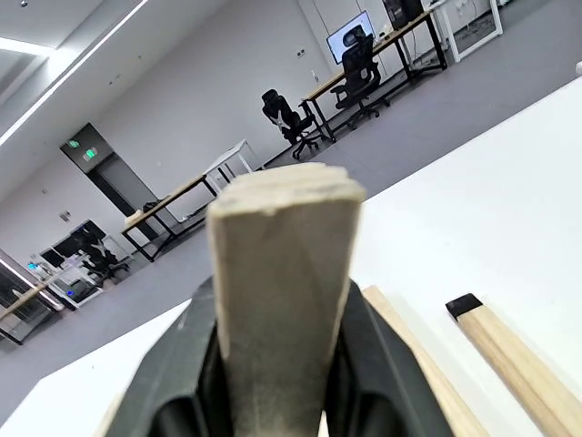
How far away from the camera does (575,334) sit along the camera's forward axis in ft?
0.548

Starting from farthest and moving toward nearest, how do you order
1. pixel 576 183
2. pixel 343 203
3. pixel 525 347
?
1. pixel 576 183
2. pixel 525 347
3. pixel 343 203

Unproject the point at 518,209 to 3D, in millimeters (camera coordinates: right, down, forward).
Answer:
(219, -25, 263)

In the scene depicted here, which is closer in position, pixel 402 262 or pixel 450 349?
pixel 450 349

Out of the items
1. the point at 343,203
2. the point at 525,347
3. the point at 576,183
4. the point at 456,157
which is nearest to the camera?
the point at 343,203

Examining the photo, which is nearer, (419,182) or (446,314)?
(446,314)

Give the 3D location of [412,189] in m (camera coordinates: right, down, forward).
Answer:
(0.172, -0.064, 0.384)

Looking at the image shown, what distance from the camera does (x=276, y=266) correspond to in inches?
2.01

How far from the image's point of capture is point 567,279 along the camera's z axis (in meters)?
0.192

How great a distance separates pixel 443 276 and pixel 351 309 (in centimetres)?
23.0

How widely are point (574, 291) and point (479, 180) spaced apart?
176 mm

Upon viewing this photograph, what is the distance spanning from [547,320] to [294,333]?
0.712 ft

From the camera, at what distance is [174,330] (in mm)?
62

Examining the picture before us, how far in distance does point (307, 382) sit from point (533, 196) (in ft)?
1.035

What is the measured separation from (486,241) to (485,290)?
57 millimetres

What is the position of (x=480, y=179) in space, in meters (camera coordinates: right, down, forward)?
(0.224, -0.066, 0.324)

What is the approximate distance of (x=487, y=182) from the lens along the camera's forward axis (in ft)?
1.033

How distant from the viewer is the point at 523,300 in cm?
20.1

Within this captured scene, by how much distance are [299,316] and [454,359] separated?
0.664 feet

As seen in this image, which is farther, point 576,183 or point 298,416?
point 576,183

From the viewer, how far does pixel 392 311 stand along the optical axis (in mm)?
243

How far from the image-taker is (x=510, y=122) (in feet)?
1.230

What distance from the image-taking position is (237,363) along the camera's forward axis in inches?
2.32
